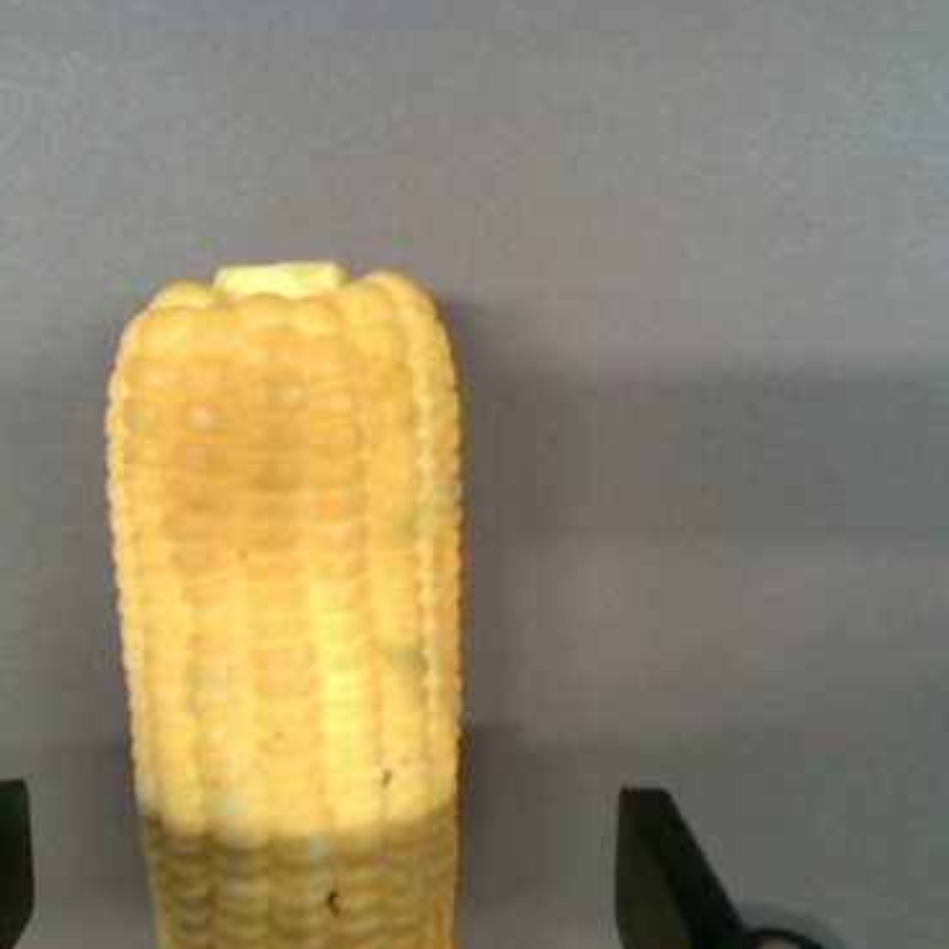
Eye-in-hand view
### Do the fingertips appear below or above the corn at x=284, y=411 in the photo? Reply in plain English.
In the photo, the fingertips are below the corn at x=284, y=411.

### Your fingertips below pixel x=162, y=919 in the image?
No.

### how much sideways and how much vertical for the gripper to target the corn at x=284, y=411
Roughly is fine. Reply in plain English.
Before approaching the corn, the arm must first move 0 centimetres left and 7 centimetres up.

